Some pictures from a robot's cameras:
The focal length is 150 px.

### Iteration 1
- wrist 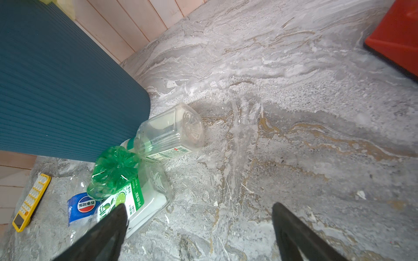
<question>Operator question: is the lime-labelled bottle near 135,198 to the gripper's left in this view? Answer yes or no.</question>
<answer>Yes</answer>

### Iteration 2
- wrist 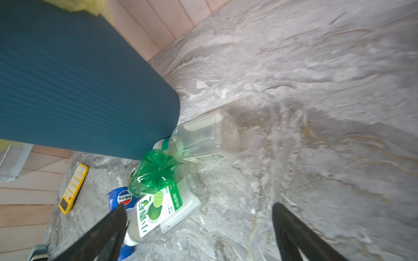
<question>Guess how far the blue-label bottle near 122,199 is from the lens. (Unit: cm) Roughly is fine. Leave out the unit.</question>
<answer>29</answer>

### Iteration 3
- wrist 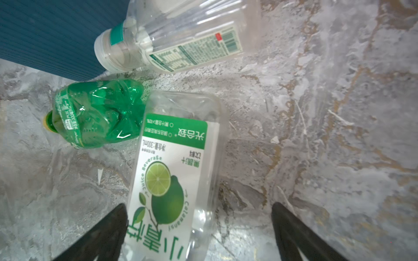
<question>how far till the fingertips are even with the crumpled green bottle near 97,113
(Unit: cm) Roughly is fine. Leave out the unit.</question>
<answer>6</answer>
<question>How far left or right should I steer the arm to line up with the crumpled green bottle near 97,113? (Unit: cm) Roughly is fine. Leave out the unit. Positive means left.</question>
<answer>+9</answer>
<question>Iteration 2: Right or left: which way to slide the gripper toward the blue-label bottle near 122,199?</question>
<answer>left</answer>
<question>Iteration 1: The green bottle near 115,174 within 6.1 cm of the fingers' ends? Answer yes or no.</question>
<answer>No</answer>
